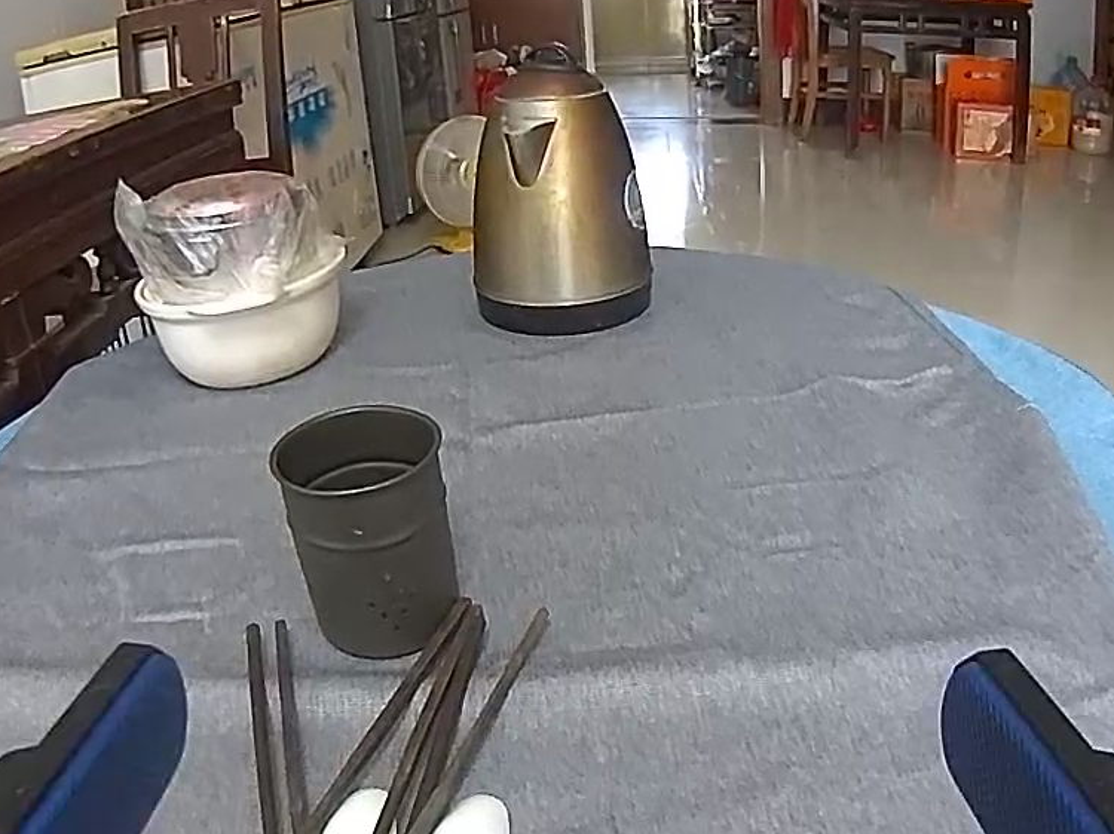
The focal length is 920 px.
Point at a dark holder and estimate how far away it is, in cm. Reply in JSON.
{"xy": [406, 573], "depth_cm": 40.2}
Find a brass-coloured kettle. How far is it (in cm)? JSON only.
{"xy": [562, 239], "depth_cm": 71.5}
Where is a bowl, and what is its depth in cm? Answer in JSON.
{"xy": [225, 346], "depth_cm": 66.2}
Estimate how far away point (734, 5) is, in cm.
426.4
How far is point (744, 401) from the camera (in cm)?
62.5
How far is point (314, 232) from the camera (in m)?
0.71
